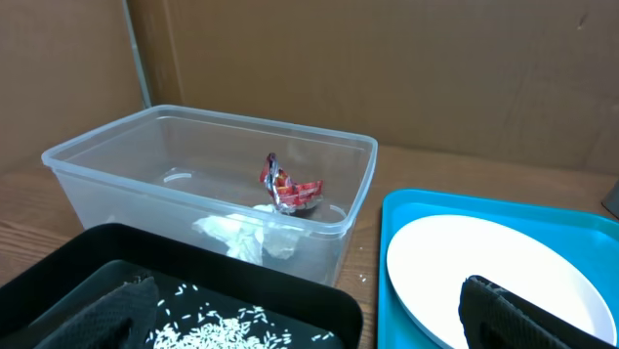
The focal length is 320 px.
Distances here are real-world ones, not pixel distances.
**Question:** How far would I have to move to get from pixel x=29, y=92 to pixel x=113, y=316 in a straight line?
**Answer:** roughly 60.2 cm

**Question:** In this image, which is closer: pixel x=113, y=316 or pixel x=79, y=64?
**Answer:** pixel x=113, y=316

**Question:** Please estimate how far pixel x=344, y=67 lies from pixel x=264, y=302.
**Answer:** roughly 43.4 cm

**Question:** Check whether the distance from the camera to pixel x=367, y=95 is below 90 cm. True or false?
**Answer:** true

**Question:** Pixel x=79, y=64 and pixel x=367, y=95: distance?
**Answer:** roughly 52.5 cm

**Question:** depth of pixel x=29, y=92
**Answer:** roughly 49.8 cm

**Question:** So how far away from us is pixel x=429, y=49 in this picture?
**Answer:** roughly 51.6 cm

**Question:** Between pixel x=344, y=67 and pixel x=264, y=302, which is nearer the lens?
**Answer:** pixel x=264, y=302

